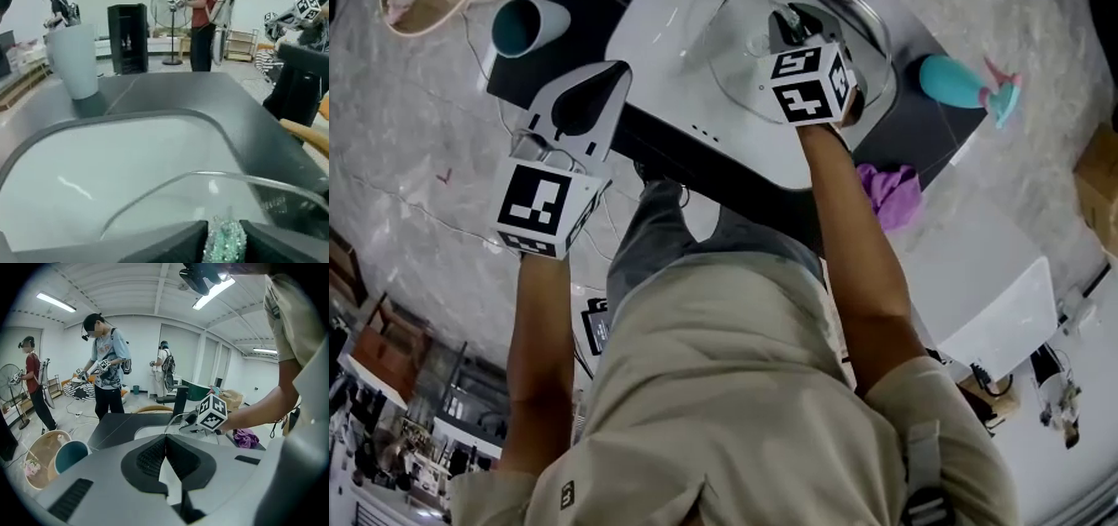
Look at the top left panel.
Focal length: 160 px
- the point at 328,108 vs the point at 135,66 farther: the point at 135,66
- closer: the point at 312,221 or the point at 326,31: the point at 312,221
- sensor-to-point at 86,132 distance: 25 cm
